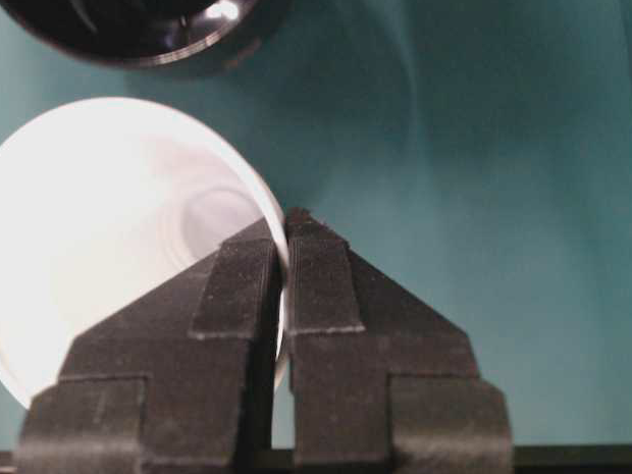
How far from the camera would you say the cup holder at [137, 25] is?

0.210 metres

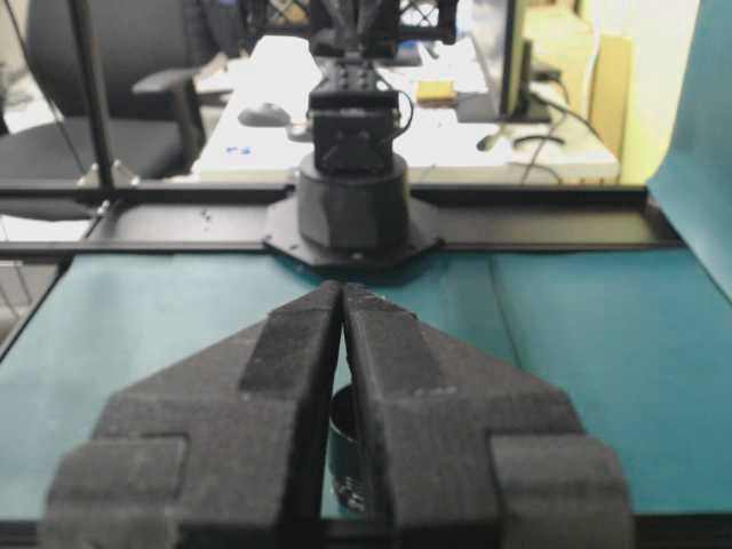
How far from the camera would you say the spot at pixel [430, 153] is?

1.023 metres

